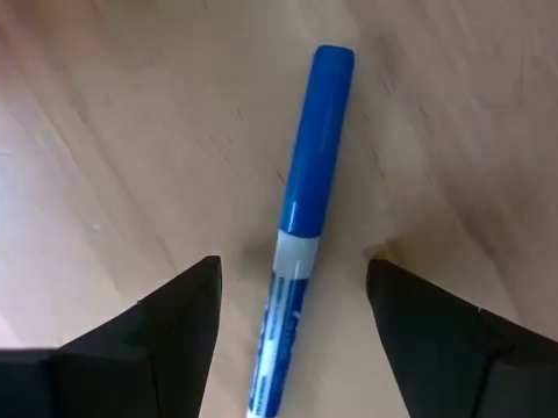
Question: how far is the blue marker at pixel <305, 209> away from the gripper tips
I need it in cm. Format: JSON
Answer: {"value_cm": 2.4}

